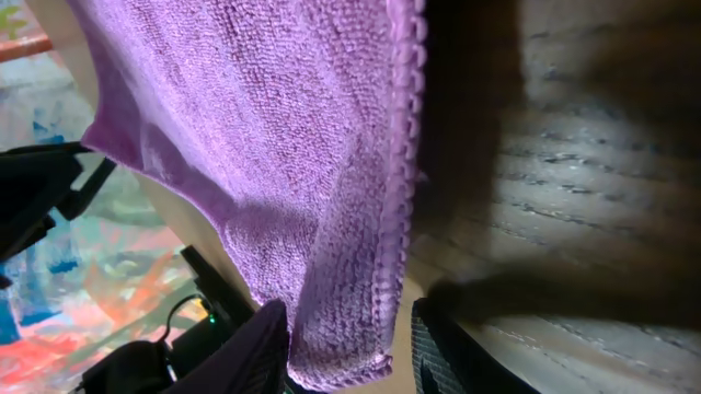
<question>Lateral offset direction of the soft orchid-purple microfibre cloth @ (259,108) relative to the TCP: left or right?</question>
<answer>Pretty sure it's left.</answer>
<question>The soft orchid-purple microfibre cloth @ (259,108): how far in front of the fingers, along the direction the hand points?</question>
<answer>2.7 cm.</answer>
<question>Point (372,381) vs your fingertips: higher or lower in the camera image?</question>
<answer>In the camera image, point (372,381) appears lower than the fingertips.</answer>
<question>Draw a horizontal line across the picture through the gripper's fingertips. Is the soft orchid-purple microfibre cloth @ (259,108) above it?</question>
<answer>Yes.</answer>
